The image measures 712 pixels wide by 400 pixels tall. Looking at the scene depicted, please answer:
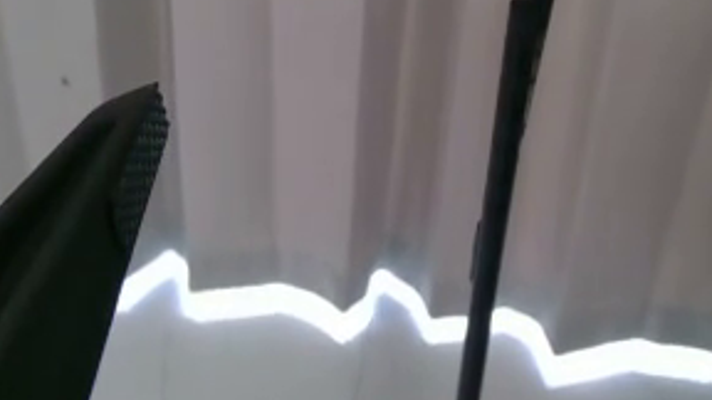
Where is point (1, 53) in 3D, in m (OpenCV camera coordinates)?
(-0.493, -0.207, 1.138)

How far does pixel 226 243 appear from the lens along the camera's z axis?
1.31 metres

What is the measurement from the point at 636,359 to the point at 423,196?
44.0cm

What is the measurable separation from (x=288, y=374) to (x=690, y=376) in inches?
25.29

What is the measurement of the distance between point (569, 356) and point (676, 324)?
0.18 meters

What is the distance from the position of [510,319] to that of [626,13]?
1.773 feet

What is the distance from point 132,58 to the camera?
1142mm

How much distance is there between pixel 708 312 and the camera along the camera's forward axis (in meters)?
1.31

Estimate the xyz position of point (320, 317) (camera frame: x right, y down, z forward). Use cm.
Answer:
(-5.6, 18.7, 133.1)

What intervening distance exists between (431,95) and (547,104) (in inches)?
6.63

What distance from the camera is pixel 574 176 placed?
119.7 cm

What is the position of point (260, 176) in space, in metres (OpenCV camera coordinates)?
(-0.144, -0.038, 1.244)

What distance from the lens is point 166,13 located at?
1.10 m

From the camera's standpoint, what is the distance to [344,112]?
3.797 feet

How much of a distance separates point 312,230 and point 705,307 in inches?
25.73

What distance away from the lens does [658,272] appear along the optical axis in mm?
1280

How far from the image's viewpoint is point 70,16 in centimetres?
109.4

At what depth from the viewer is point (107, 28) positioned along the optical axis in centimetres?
111.0
